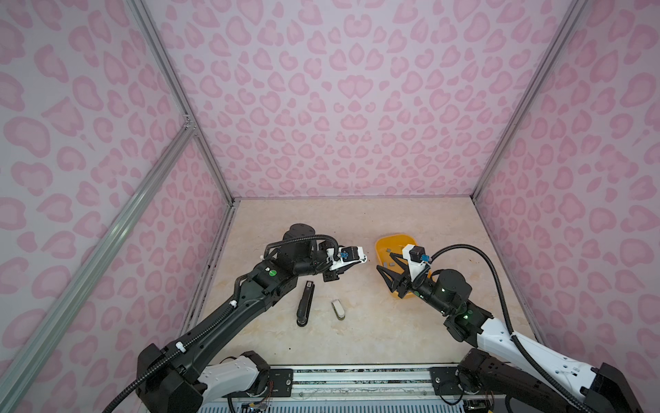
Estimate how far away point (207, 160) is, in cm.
106.5
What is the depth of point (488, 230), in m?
1.169
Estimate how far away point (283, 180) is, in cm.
119.1
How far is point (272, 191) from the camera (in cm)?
124.7
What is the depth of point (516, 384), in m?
0.558
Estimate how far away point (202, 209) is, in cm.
106.6
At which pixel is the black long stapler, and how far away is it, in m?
(305, 302), 0.868 m
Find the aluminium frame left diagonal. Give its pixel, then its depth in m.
(189, 129), 0.915 m
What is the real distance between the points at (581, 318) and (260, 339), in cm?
96.8
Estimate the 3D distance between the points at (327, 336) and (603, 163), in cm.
92.1
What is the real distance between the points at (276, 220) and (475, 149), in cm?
90.5
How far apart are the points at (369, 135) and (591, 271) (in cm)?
82.0
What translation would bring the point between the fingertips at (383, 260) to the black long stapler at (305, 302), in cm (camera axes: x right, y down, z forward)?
-24.2, 16.3, 13.2
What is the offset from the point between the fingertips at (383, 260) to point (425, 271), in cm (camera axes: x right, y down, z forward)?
7.6, 0.7, -12.5
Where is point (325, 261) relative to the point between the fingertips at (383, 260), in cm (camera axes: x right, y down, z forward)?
-16.0, -1.7, -11.9
